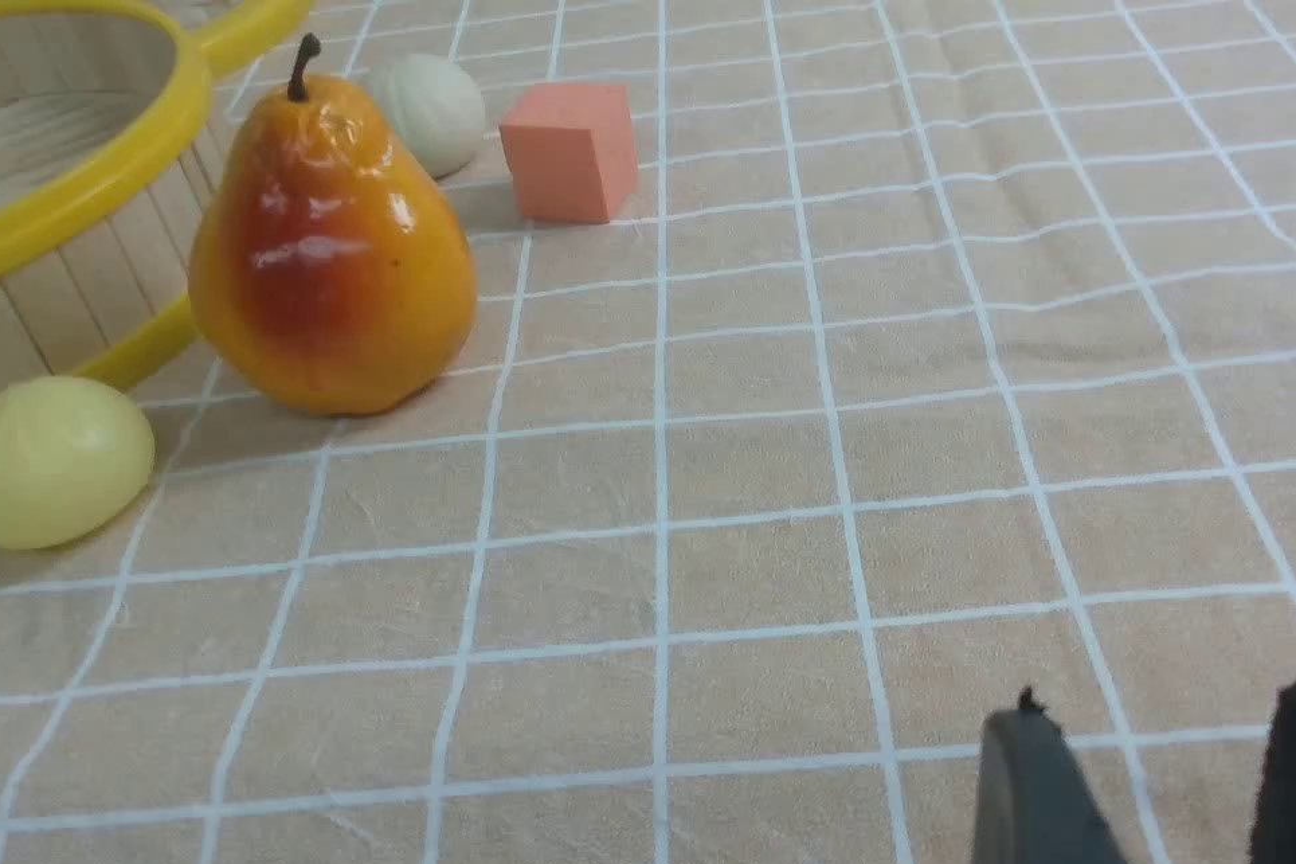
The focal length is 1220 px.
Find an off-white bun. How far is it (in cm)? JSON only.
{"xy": [430, 112], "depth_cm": 44.8}
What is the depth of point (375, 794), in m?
0.266
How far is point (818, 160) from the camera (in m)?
0.444
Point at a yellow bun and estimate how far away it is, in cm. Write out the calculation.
Location: (46, 460)
Edge pixels: (4, 390), (88, 534)
Apparent size = √((88 − 4)² + (534 − 390)²) = 167 px
True size ≈ 4.4 cm
Distance from the camera = focal length × true size / apparent size = 1220 × 4.4 / 167 = 32.1 cm
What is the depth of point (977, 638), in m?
0.274
